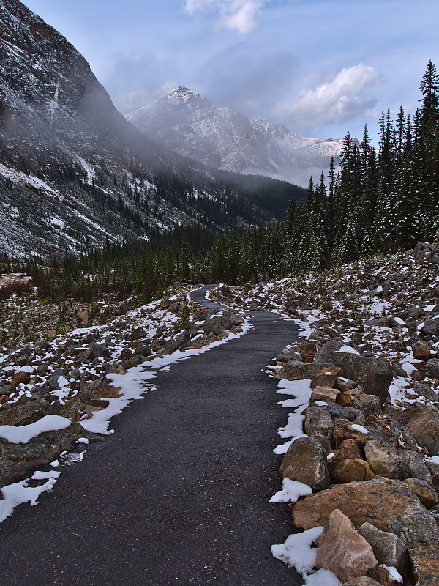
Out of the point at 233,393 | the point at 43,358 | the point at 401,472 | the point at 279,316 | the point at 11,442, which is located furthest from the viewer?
the point at 279,316

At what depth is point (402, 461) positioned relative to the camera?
506 cm

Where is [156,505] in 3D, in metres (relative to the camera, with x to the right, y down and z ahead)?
(-0.95, 3.19, 4.88)

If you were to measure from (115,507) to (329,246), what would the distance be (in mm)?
63705

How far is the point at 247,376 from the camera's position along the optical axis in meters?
11.4

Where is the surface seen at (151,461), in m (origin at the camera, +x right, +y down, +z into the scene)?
(-1.30, 3.19, 6.16)

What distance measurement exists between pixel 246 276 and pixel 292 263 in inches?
621

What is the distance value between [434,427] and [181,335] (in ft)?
48.2

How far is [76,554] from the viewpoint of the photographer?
4031mm

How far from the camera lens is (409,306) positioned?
20.8 meters

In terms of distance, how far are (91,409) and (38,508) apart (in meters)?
3.84

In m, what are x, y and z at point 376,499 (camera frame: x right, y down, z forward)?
(2.05, 2.70, 4.25)

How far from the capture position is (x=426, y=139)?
170ft

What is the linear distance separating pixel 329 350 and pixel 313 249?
4516 centimetres

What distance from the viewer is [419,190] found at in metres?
41.4

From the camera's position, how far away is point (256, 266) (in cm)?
7825

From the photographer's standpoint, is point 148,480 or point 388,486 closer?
point 388,486

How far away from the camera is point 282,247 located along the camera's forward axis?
3115 inches

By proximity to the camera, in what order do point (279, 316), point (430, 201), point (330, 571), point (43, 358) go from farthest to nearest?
point (430, 201) → point (279, 316) → point (43, 358) → point (330, 571)

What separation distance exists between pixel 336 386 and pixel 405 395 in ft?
11.3

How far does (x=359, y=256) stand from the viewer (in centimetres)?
4941

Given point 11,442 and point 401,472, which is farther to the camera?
point 11,442
